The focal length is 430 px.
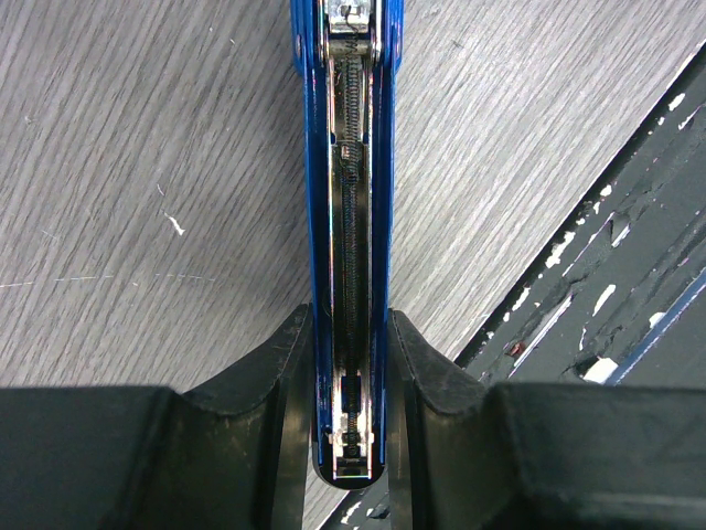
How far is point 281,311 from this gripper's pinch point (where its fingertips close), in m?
0.025

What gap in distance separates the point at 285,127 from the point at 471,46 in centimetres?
6.4

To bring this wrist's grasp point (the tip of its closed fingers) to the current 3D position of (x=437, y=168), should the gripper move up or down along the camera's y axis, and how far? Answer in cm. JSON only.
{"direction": "up", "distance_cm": 5.0}

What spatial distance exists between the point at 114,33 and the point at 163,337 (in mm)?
98

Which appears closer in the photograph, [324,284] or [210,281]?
[324,284]

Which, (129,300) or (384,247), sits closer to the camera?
(384,247)

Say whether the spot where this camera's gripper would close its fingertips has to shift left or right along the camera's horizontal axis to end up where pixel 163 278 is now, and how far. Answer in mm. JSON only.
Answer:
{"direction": "left", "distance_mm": 63}

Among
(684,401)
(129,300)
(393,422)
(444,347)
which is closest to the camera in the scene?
(684,401)

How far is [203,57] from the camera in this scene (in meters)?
0.128

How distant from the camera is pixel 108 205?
0.138 metres

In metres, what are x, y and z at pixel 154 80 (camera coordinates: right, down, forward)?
(-0.059, -0.056, 0.128)

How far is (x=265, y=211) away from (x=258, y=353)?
0.060m

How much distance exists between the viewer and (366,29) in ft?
0.343

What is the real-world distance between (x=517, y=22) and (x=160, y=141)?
11.8cm

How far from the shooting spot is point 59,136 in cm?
13.0

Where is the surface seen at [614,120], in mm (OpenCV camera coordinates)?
(91, -51, 148)

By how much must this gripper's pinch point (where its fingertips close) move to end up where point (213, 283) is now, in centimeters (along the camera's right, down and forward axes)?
(-4.7, -1.1, 0.1)

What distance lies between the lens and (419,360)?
9.5 centimetres

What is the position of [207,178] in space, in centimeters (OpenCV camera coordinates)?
(-4.7, -2.9, 13.9)

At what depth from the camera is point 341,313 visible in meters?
0.128

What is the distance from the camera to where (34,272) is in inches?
5.60

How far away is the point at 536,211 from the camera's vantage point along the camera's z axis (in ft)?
0.510

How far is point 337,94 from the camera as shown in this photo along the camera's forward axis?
111 millimetres

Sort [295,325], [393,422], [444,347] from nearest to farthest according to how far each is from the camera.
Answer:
[393,422]
[295,325]
[444,347]

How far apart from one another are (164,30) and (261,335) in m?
0.102

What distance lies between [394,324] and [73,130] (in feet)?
0.371

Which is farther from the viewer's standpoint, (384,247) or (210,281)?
(210,281)
